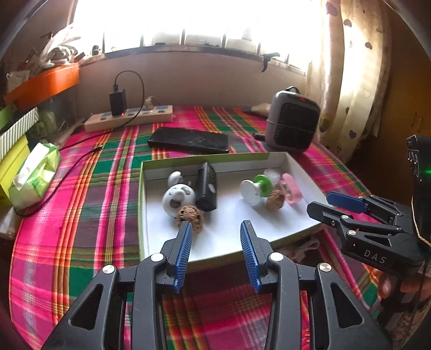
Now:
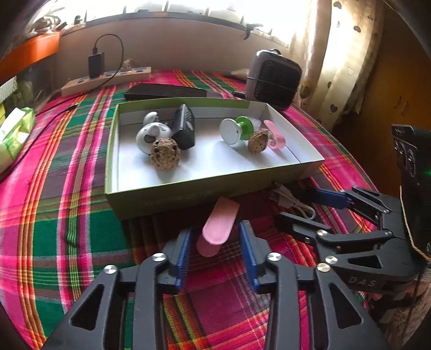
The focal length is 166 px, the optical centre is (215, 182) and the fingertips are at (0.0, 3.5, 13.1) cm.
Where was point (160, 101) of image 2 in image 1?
[183, 159]
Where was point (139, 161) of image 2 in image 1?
[166, 222]
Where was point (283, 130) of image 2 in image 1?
[300, 181]
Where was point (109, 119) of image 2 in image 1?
[134, 171]
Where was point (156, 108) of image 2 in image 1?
[180, 166]
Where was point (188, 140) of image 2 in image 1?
[210, 204]
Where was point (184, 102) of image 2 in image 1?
[206, 160]
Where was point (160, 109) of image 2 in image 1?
[184, 167]
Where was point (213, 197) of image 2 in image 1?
[233, 262]
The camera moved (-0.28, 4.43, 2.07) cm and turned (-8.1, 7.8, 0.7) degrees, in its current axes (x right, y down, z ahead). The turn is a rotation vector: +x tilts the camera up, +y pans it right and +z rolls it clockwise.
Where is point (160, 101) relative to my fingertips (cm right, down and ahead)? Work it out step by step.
Same point in image 1: (183, 159)
Lens distortion: too large to triangulate
Depth by eye ≈ 19.3 cm
Right of the camera ≈ -7.3 cm
Down from the camera ≈ -10.8 cm
Offset = (right, down, depth) − fingertips = (-7.3, -10.8, 19.3) − (0.0, 3.5, 13.1) = (-7.3, -14.3, 6.2) cm
Between the fingers? no
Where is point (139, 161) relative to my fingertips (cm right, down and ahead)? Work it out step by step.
Same point in image 1: (166, 222)
Lens distortion: too large to triangulate
Depth by eye ≈ 15.9 cm
Right of the camera ≈ -7.9 cm
Down from the camera ≈ -2.2 cm
Offset = (right, down, depth) − fingertips = (-7.9, -2.2, 15.9) − (0.0, 3.5, 13.1) = (-7.9, -5.7, 2.8) cm
Between the fingers? no
